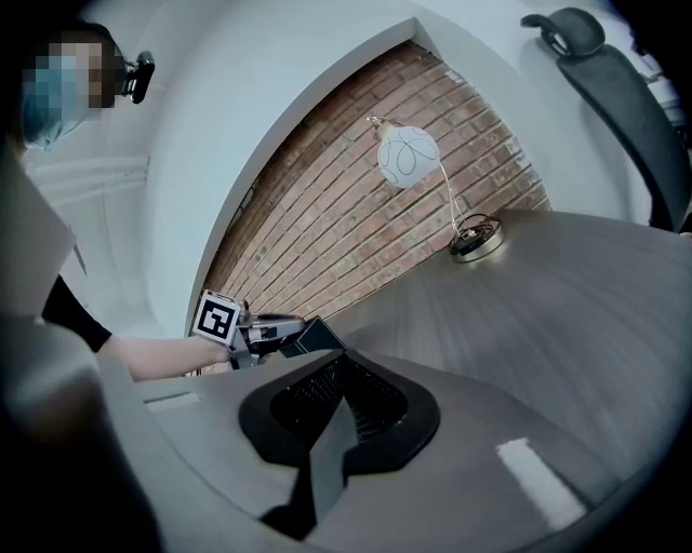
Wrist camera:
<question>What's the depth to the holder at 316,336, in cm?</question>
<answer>Roughly 32.0 cm.</answer>
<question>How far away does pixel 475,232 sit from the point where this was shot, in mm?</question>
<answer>Roughly 332 mm.</answer>
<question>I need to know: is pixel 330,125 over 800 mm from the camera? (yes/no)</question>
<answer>No.</answer>
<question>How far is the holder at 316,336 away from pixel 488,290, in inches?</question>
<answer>Roughly 13.0 in.</answer>
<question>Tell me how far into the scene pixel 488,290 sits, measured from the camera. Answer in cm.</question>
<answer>Roughly 22.1 cm.</answer>
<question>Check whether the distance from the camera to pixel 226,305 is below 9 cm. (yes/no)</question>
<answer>No.</answer>
